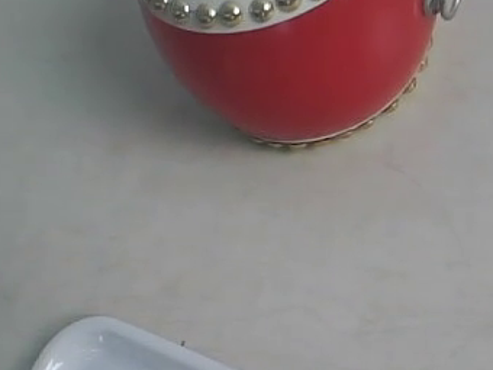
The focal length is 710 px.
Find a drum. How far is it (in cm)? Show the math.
Position in the image: (293, 25)
Opposite edges: (151, 33), (431, 33)
Size in the image = 431 - 151 = 280 px
Real size ≈ 12.7 cm
Distance from the camera = focal length × real size / size in the image = 710 × 12.7 / 280 = 32.2 cm
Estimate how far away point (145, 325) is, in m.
0.349
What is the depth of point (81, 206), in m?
0.396
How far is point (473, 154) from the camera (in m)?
0.330
